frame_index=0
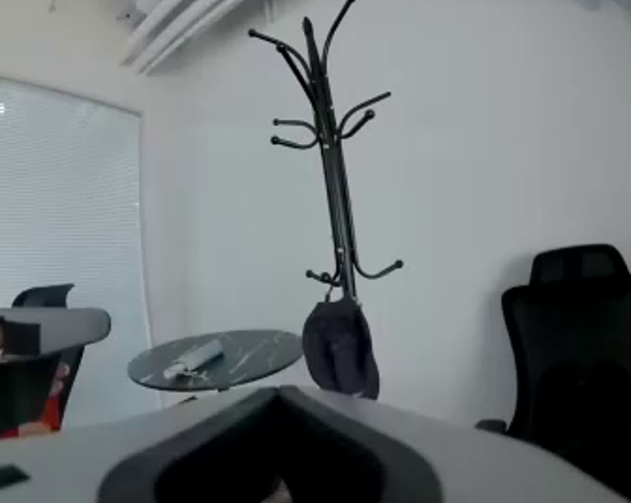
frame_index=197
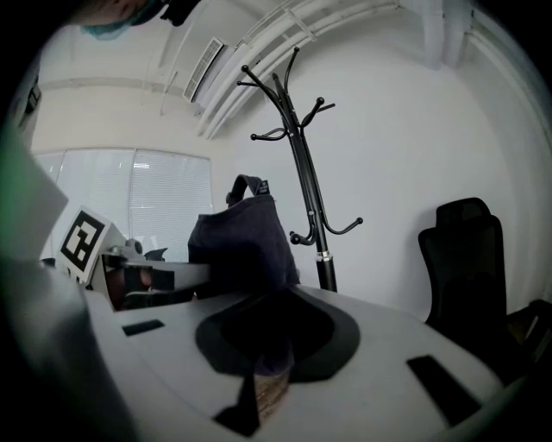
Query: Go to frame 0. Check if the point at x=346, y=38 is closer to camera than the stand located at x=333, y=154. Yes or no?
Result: No.
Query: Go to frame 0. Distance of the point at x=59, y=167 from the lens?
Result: 1.33 metres.
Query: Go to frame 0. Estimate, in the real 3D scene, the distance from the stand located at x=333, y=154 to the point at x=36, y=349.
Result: 0.64 metres.
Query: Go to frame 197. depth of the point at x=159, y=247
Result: 1.22 metres.
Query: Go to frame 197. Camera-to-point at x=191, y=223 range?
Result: 1.54 metres.
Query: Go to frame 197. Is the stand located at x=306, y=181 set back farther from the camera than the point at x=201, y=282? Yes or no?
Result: Yes.
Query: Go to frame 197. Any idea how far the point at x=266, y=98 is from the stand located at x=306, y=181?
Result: 1.86 metres.
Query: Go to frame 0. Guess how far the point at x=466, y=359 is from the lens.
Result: 1.08 metres.
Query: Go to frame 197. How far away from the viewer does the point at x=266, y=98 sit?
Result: 1.39 metres.
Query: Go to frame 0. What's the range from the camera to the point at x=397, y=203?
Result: 1.22 metres.
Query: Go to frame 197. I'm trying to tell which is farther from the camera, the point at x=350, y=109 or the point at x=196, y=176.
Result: The point at x=196, y=176.
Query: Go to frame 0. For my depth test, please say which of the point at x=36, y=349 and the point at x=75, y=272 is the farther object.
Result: The point at x=75, y=272.
